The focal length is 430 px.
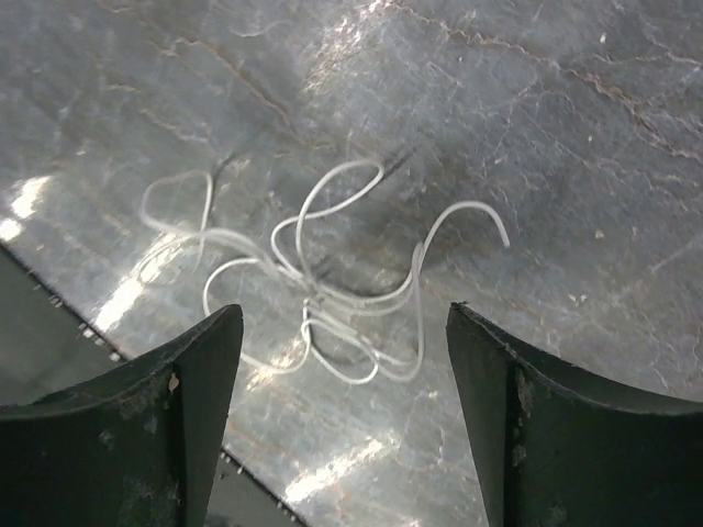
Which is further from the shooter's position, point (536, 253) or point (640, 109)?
point (536, 253)

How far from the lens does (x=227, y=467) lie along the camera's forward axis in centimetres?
24.9

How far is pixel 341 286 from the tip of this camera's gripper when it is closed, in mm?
35

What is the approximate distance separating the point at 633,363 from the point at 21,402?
0.336 m

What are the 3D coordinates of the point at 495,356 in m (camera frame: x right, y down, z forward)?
(0.035, 0.022, 0.103)

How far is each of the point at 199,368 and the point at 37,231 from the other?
16.3cm

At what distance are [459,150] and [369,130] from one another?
3.3 centimetres

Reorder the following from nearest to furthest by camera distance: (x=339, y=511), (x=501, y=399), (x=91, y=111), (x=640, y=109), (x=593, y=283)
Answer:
(x=501, y=399)
(x=640, y=109)
(x=593, y=283)
(x=91, y=111)
(x=339, y=511)

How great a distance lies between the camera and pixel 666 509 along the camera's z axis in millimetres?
54

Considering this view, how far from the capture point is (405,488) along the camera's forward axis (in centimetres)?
22.2

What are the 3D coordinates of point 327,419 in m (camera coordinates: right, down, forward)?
(-0.011, 0.079, 0.216)

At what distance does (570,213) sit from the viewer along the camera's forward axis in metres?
0.150

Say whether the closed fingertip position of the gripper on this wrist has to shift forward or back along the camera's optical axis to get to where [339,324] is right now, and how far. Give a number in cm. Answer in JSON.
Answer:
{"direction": "forward", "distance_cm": 4.2}

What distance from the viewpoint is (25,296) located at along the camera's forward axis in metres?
0.230

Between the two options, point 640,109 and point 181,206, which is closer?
point 640,109

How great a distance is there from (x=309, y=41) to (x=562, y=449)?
0.141m

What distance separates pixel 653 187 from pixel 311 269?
0.127m

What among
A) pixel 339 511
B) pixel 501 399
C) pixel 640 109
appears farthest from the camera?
pixel 339 511

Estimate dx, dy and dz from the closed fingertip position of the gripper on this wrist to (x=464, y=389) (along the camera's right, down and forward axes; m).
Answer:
(0.037, 0.020, -0.018)

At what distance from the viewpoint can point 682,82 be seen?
0.419ft

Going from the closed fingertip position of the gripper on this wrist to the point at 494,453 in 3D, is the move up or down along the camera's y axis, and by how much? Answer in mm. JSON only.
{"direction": "down", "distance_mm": 29}

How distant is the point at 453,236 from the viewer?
16.3cm

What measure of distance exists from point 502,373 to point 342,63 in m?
0.113

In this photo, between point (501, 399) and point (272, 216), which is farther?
point (272, 216)

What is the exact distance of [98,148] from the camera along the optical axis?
184 mm

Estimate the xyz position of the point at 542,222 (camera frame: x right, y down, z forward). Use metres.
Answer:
(0.069, -0.015, 0.153)

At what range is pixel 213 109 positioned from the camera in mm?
165
